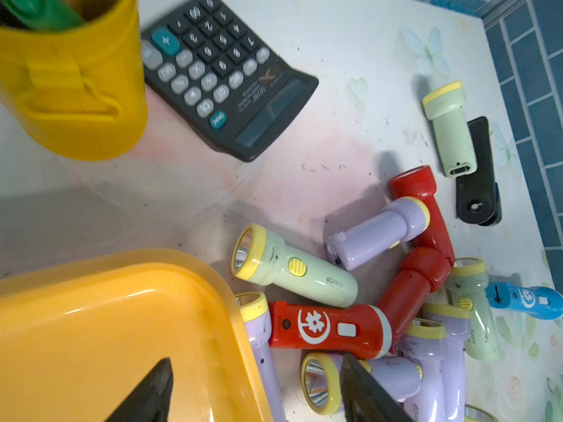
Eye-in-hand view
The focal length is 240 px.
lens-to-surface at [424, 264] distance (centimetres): 29
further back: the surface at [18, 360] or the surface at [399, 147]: surface at [399, 147]
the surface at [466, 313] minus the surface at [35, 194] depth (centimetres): 14
